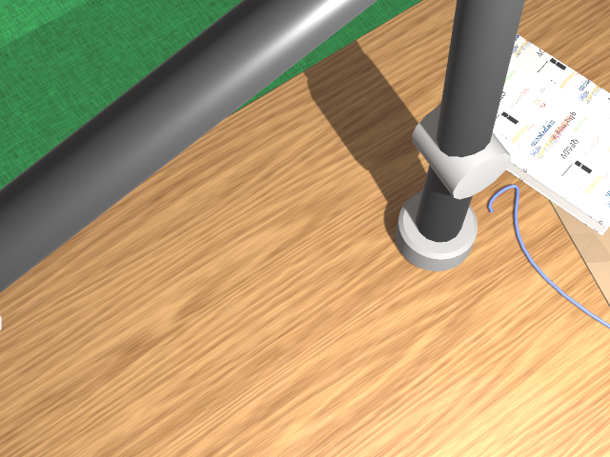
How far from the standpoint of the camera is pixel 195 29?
7.120 ft

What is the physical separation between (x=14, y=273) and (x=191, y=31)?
1654 mm

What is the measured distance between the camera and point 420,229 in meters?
0.99

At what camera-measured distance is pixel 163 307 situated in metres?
0.99

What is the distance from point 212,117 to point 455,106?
280mm

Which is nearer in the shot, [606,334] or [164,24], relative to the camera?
[606,334]

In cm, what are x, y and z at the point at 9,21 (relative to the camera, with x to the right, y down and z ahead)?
(-61.6, -43.1, 216.8)

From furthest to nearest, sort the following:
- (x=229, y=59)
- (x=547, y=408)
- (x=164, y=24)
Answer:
(x=164, y=24)
(x=547, y=408)
(x=229, y=59)

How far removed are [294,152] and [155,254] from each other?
180mm

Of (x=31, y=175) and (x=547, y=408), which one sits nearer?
(x=31, y=175)

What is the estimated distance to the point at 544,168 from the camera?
41.31 inches

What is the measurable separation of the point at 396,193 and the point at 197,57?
0.52 metres

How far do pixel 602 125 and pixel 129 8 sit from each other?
1.35 metres

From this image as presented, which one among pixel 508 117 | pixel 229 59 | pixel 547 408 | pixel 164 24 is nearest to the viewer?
pixel 229 59

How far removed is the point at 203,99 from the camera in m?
0.56

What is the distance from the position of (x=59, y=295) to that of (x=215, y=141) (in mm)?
226

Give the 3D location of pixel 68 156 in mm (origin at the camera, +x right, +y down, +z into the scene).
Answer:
(-127, -39, 560)

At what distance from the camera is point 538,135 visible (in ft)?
3.50

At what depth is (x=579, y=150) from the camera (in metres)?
1.06

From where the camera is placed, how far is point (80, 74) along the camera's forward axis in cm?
211.1

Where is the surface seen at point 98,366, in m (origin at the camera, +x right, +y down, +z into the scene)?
(-0.191, 0.127, 0.963)

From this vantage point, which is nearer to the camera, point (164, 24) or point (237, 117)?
point (237, 117)

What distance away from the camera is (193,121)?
0.56 meters
